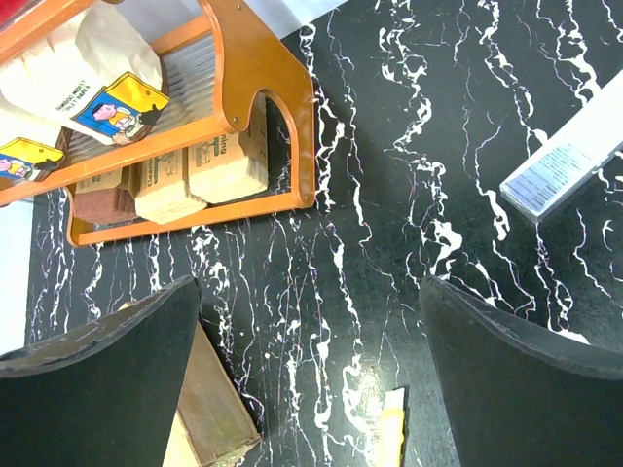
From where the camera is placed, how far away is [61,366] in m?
0.069

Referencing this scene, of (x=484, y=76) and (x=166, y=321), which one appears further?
(x=484, y=76)

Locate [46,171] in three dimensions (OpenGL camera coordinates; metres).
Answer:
(-0.358, 0.088, -0.501)

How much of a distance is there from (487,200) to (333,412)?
0.281 m

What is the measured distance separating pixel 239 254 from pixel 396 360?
0.253m

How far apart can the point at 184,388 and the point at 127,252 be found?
316mm

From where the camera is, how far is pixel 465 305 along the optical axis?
10.9cm

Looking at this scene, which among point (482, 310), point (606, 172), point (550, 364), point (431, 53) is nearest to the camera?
point (550, 364)

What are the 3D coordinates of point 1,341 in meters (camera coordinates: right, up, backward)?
(-0.630, -0.208, -0.757)

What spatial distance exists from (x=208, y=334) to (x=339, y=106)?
1.165 feet

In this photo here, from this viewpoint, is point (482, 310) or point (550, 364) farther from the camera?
point (482, 310)

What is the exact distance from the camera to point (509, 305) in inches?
14.11

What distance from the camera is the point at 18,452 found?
6.2cm

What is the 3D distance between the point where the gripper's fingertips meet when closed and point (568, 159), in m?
0.292

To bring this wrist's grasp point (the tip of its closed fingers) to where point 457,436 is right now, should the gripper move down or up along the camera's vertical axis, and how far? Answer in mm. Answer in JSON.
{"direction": "down", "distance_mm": 40}

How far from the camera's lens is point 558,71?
1.225 ft

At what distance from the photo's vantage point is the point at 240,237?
0.533m

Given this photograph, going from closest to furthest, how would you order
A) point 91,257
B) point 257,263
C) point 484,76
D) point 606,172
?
point 606,172, point 484,76, point 257,263, point 91,257

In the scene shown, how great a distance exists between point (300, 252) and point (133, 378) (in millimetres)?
388

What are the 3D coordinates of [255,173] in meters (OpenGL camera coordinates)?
(-0.074, 0.079, -0.472)

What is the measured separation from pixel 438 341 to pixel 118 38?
39.9cm

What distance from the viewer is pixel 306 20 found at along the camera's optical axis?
54.1 centimetres

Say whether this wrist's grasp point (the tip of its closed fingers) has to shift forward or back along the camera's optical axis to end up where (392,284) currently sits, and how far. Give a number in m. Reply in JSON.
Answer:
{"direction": "forward", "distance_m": 0.268}

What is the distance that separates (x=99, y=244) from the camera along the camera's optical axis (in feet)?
2.276

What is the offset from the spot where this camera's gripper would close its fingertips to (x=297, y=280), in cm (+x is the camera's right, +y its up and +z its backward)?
(-2.1, -3.4, -32.7)

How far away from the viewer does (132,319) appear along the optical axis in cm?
9.9
